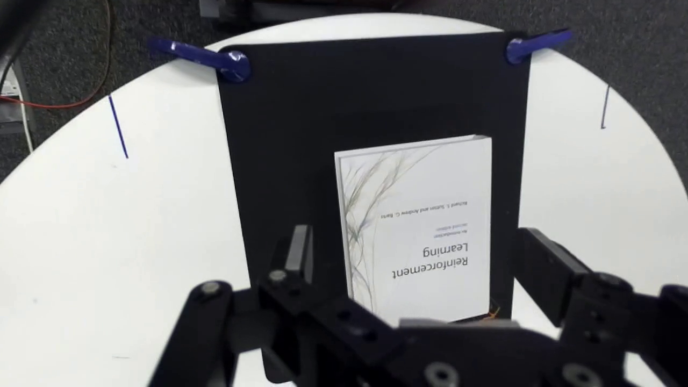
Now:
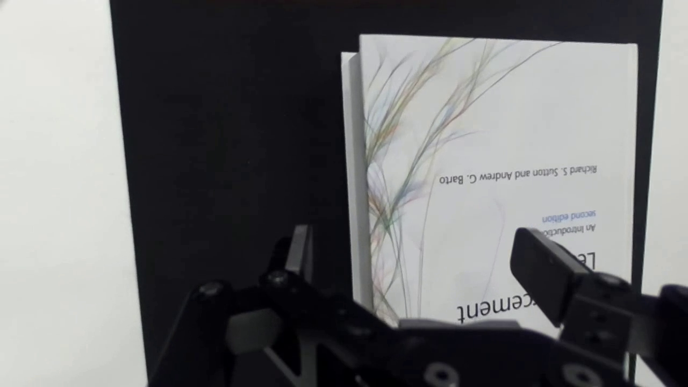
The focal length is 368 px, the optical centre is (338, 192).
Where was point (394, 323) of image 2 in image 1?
[361, 280]
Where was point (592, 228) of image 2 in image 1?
[465, 231]
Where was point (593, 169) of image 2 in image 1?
[465, 203]
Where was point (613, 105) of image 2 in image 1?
[477, 170]
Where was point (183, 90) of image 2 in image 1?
[261, 179]
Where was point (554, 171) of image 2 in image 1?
[442, 206]
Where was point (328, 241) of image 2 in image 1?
[331, 240]
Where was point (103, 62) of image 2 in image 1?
[226, 171]
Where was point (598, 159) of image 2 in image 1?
[468, 198]
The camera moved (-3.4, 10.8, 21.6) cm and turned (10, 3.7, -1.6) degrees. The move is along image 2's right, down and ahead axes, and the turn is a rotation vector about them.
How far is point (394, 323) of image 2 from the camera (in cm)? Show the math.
In image 1: (361, 280)
Lens distortion: small
With the camera's turn undone = (361, 280) rotated by (-10, -3.7, 1.6) degrees = (334, 352)
Disparity in x = 334 - 394 = -60 px
Pixels from centre = 334 - 338 = -4 px
Depth = (focal length * move right - pixels from centre * move ahead) / disparity = (368 * (-3.4) - (-4) * 21.6) / (-60) = (-1251.2 - (-86.4)) / (-60) = -1164.8 / (-60) = 19.4 cm
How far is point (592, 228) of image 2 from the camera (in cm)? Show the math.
In image 1: (465, 231)
Lens distortion: small
With the camera's turn undone = (465, 231) rotated by (-10, -3.7, 1.6) degrees = (441, 300)
Disparity in x = 441 - 592 = -151 px
Pixels from centre = 441 - 338 = 103 px
Depth = (focal length * move right - pixels from centre * move ahead) / disparity = (368 * (-3.4) - 103 * 21.6) / (-151) = (-1251.2 - 2224.8) / (-151) = -3476 / (-151) = 23.0 cm
